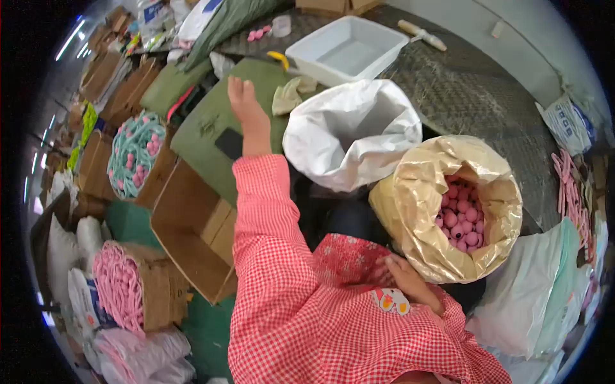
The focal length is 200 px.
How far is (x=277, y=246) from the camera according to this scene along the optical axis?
28.2 cm

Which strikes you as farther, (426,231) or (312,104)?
(312,104)

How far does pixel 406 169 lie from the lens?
318 millimetres

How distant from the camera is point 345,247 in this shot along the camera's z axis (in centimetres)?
49.9

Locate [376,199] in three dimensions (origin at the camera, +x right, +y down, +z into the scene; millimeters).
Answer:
(153, 4, 544)

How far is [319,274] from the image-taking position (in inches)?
19.62

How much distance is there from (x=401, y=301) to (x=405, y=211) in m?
0.170

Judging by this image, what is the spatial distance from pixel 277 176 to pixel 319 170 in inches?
5.29

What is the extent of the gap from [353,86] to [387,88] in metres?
0.093

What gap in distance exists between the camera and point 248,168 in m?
0.333

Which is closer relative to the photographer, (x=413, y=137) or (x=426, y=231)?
(x=426, y=231)

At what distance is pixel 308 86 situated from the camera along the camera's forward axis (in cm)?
57.9

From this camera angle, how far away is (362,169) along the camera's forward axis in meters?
0.511

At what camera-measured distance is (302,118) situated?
49.3 centimetres

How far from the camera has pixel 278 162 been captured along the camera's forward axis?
14.18 inches

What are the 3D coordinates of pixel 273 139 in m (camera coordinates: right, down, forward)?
(-0.149, -0.181, 0.567)

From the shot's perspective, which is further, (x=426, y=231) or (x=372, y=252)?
(x=372, y=252)

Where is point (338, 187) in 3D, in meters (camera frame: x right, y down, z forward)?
(0.042, -0.029, 0.504)

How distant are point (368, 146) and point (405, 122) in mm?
129

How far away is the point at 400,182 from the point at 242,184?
0.926ft

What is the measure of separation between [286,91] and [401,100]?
36.9cm
